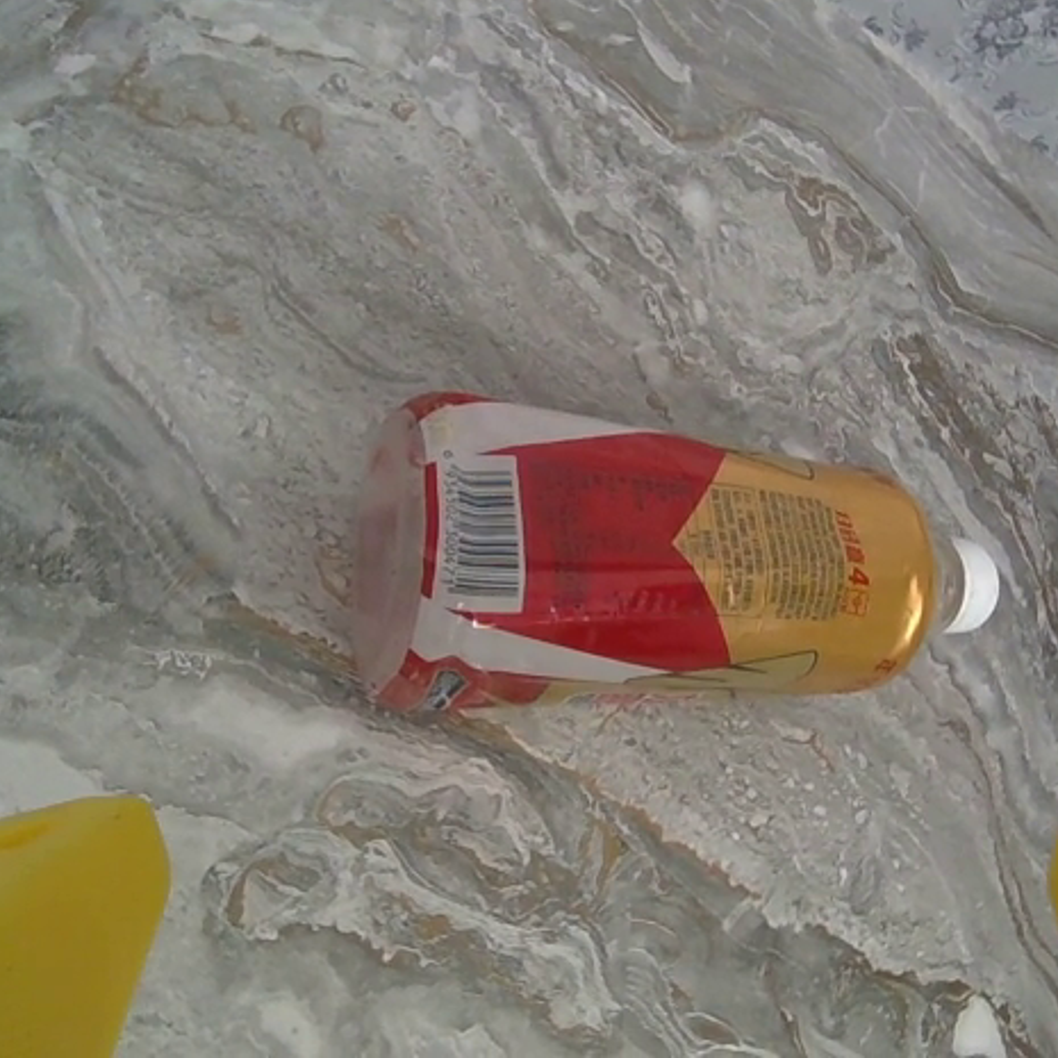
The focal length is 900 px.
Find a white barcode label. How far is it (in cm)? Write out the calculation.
Pixel: (478, 540)
Edge pixels: (479, 610), (482, 455)
Apparent size = √((482 − 479)² + (610 − 455)²) = 155 px
True size ≈ 3.2 cm
Distance = focal length × true size ÷ apparent size = 900 × 3.2 ÷ 155 = 18.6 cm
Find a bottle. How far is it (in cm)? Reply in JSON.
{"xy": [549, 556], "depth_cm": 18.1}
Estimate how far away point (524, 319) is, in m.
0.28
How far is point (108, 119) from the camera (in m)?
0.24
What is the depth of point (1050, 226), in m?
0.44
